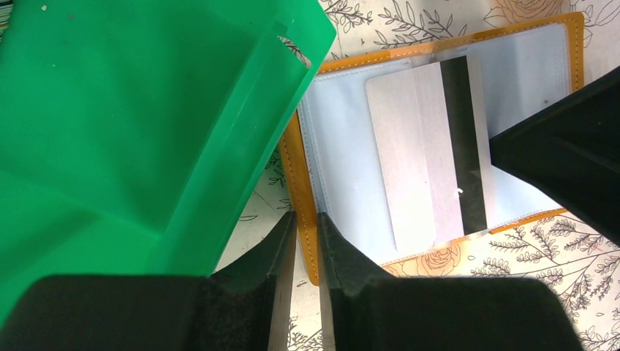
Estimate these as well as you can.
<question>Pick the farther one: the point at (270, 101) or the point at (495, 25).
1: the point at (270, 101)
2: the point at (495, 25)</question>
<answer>2</answer>
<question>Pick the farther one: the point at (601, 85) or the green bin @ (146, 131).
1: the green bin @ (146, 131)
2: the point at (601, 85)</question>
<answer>1</answer>
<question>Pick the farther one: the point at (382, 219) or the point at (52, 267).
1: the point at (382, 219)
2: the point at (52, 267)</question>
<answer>1</answer>
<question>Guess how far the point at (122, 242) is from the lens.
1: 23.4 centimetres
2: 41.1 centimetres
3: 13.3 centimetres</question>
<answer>3</answer>
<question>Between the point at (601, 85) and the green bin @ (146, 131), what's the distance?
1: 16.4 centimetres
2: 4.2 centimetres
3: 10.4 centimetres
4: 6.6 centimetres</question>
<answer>1</answer>
